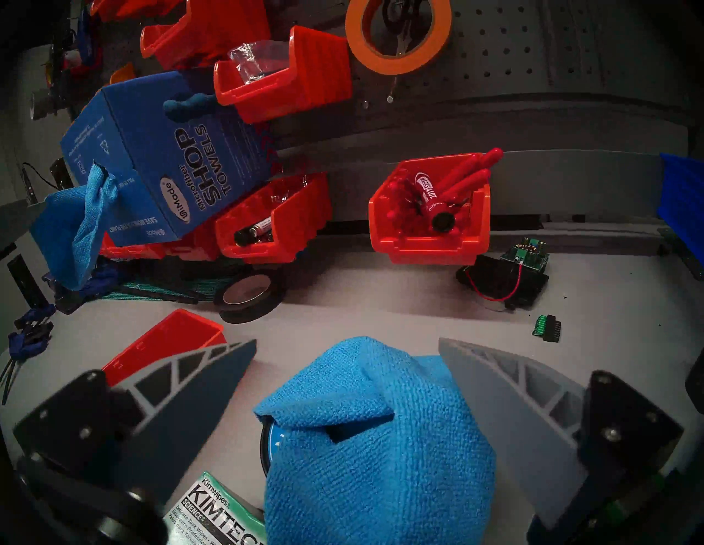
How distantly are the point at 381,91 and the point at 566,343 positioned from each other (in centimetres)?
37.3

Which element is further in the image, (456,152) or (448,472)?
(456,152)

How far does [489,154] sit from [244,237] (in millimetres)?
276

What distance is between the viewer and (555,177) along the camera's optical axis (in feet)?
0.944

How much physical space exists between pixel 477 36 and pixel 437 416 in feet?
1.270

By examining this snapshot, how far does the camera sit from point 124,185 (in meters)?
0.267

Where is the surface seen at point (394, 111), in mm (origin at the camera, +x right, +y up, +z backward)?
(64, 216, -348)

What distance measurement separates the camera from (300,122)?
405mm

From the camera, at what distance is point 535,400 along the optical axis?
6.7 centimetres

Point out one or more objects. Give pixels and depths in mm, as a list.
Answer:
- blue carton (160, 160): 264 mm

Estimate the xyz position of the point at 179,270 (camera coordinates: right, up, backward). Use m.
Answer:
(-0.395, 0.000, -0.601)

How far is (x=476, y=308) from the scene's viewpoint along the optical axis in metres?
0.312

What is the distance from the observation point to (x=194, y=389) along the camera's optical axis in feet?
0.221

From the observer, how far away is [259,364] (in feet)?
1.021

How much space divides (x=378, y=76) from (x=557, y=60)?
0.222 meters

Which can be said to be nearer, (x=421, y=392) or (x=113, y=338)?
(x=421, y=392)

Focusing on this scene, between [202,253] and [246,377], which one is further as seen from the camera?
[202,253]

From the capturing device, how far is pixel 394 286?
1.273 ft
